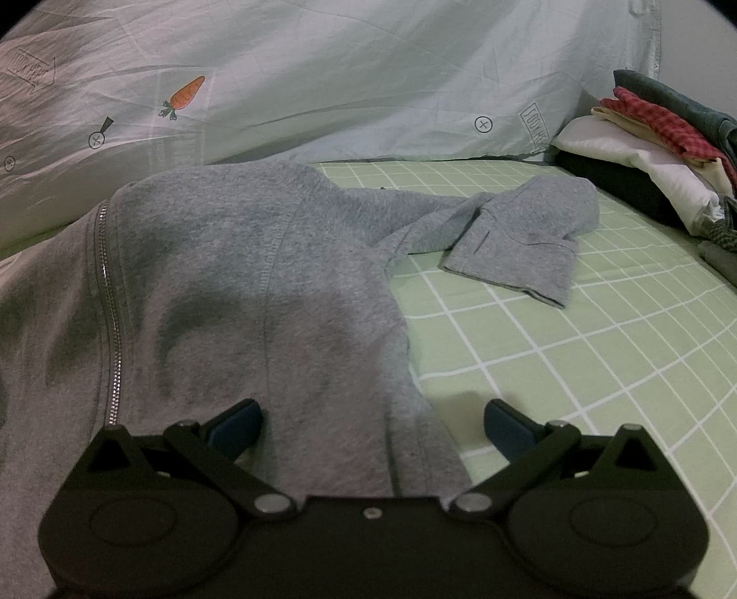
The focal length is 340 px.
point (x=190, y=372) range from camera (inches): 6
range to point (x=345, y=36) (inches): 13
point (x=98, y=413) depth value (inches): 5
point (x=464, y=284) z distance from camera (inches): 9
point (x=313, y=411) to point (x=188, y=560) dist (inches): 4
